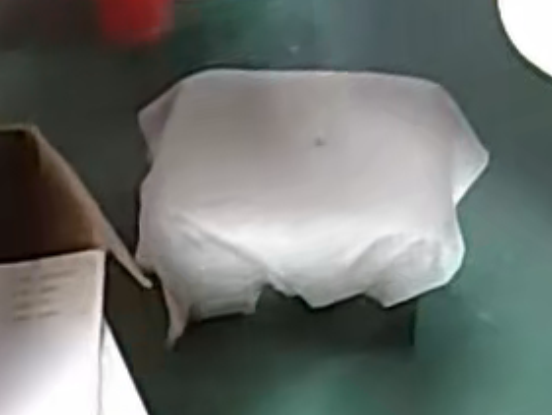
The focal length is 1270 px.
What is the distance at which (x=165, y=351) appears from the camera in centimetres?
119.6

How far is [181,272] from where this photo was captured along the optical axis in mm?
1146

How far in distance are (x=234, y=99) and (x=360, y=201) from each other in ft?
0.488

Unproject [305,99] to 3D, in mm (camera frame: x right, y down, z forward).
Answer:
(26, -97, 1161)

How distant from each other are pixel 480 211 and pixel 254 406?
0.945 ft

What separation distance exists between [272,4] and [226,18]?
0.199 ft

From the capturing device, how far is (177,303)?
46.48 inches

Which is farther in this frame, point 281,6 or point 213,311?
point 281,6

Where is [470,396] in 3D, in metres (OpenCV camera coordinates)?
(0.179, 0.174, 1.162)

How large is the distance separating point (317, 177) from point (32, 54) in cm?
54.5

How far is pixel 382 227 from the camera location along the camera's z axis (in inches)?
43.05

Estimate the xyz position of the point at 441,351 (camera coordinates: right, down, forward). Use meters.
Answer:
(0.154, 0.134, 1.183)

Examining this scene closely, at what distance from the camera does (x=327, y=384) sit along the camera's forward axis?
1.158 meters

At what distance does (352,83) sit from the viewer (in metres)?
1.169

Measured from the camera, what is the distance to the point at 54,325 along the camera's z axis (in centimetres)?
49.4

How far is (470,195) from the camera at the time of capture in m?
1.212

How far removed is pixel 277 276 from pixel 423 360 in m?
0.164

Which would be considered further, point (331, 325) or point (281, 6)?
point (281, 6)

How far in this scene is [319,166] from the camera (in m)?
1.144

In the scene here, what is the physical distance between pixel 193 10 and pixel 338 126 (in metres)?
0.540
